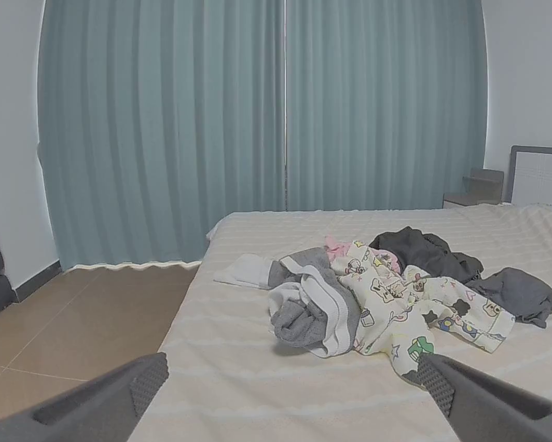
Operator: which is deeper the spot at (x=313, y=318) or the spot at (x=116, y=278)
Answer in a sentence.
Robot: The spot at (x=116, y=278) is the farther one.
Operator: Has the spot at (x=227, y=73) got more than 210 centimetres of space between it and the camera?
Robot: No
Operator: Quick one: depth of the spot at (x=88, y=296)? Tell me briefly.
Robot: Close to 139 centimetres.
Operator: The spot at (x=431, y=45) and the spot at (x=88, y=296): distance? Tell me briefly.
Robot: 287 centimetres or so.
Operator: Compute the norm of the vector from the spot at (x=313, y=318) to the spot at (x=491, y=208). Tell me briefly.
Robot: Around 160 centimetres, point to point.
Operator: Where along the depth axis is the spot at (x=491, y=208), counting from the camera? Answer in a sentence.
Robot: It's 137 centimetres away.
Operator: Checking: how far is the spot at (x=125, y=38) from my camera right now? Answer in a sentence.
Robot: I'd say 138 centimetres.
